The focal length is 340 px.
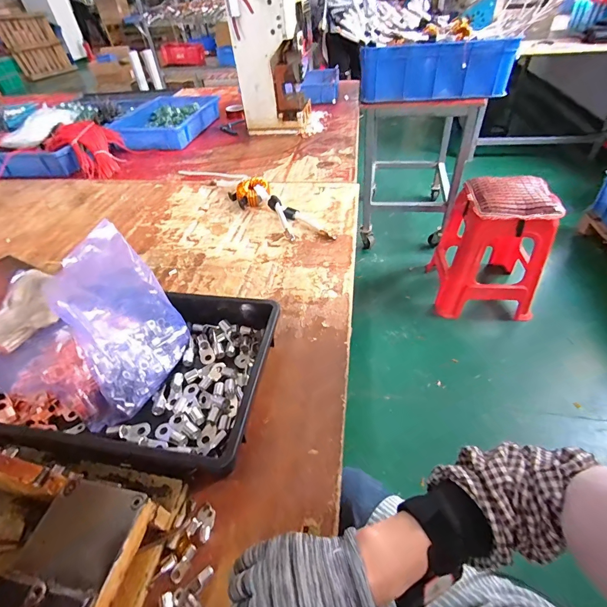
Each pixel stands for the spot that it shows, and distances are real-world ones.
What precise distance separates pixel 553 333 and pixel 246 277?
1.334m

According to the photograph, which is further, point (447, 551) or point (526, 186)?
point (526, 186)

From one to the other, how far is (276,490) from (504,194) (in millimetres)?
1293

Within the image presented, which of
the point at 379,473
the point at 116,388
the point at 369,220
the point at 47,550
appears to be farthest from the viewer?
the point at 369,220

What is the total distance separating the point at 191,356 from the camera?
20.05 inches

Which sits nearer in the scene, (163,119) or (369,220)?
(163,119)

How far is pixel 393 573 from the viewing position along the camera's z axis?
279 mm

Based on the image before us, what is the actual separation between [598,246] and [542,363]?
0.762 metres

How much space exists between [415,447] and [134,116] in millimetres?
1567

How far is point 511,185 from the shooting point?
4.148 feet

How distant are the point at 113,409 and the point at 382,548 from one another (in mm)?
370

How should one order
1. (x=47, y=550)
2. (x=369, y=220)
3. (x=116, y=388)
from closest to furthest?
1. (x=47, y=550)
2. (x=116, y=388)
3. (x=369, y=220)

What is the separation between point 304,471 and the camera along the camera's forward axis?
1.313 feet

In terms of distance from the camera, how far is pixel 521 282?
1.326 meters

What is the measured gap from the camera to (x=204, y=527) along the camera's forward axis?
0.359 m

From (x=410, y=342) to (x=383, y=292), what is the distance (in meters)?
0.310

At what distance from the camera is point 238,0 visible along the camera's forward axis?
3.163ft

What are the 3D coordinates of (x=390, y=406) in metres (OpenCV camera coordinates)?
(0.315, 0.371, 1.224)

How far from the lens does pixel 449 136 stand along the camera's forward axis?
184.6cm

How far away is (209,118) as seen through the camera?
4.296 ft

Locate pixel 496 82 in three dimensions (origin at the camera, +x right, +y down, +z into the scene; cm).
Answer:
(75.3, -85.9, 131.8)

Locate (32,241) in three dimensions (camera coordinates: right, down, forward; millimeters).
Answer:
(-621, -142, 776)

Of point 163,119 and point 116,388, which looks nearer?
point 116,388
